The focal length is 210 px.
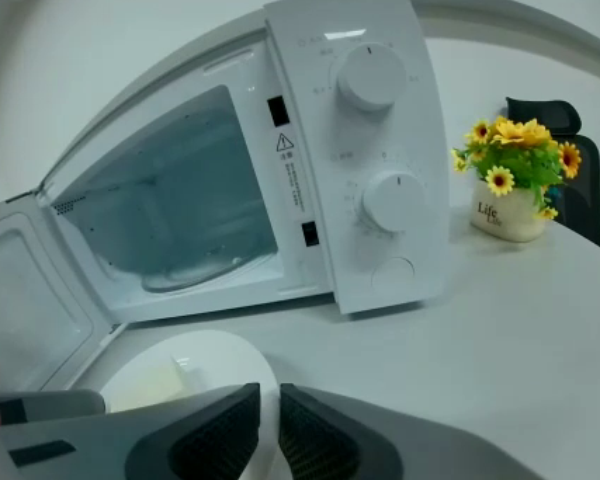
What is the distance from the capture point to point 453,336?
15.2cm

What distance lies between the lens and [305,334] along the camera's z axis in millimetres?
192

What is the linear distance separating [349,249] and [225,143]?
35.0 cm

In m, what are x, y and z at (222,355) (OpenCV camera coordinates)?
(-0.053, 0.080, 0.126)

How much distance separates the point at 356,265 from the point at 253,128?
136mm

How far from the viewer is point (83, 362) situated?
0.553ft

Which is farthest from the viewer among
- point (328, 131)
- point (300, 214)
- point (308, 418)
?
point (300, 214)

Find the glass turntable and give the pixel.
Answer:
(191,274)

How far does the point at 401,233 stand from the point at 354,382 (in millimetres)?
118

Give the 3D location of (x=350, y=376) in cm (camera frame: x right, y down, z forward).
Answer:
(4.2, 10.5, 14.3)

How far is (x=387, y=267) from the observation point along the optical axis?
0.165 metres

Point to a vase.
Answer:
(516, 180)

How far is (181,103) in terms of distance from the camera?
0.149m

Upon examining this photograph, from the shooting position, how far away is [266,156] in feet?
0.554

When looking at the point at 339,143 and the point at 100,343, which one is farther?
the point at 100,343

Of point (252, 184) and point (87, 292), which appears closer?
point (87, 292)

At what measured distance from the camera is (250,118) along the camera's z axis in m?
0.158

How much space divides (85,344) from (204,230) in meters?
0.333

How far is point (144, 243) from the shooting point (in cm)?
36.1
